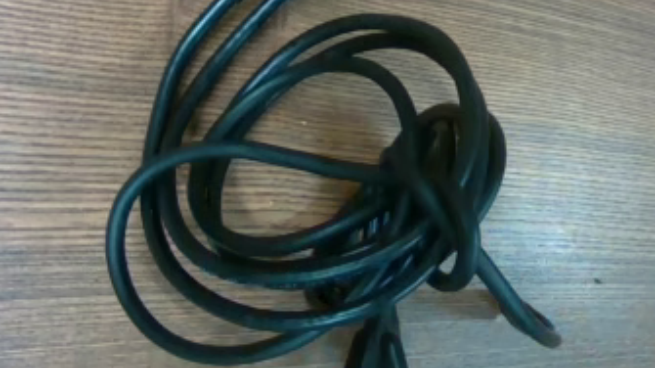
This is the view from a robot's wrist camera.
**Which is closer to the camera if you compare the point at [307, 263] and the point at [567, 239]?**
The point at [307, 263].

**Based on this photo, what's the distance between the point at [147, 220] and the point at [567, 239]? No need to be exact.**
19 centimetres.

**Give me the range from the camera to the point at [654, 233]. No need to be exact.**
32 centimetres.

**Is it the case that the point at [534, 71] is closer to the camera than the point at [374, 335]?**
No.

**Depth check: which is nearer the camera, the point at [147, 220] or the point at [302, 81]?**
The point at [147, 220].

